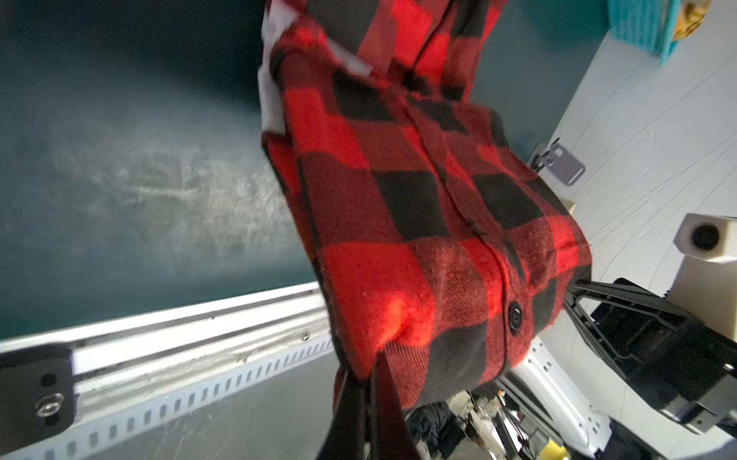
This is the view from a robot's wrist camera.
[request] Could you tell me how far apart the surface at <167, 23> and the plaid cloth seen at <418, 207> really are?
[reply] 6.1 in
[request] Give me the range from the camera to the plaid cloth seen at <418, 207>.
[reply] 5.7 in
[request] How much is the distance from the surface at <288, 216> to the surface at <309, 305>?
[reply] 4.7 in
